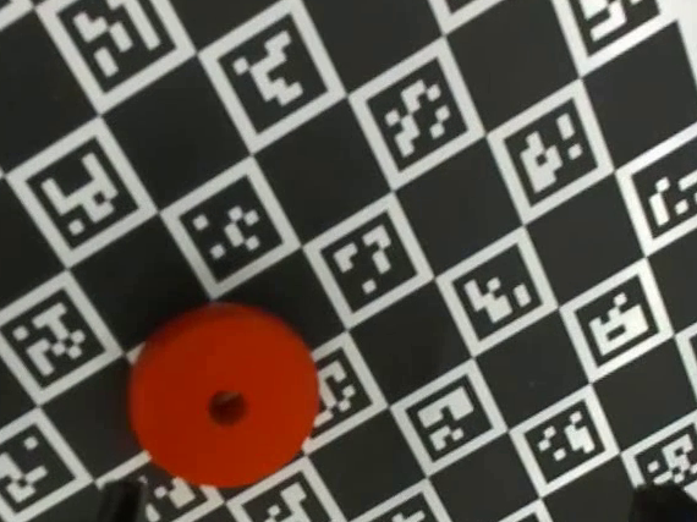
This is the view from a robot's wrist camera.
7.2 cm of clearance, enough for the orange-red disc at [224, 389]? Answer: Yep
What depth would a depth sensor at the camera report for the orange-red disc at [224, 389]? In cm, please. Just the number. Answer: 17.0
